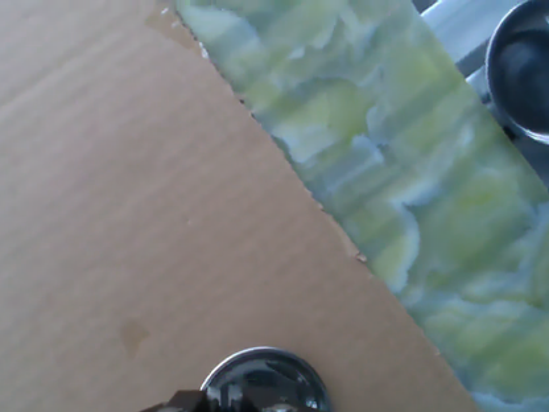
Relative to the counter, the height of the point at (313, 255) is 0 millimeters.
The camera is 290 millimeters above the counter.
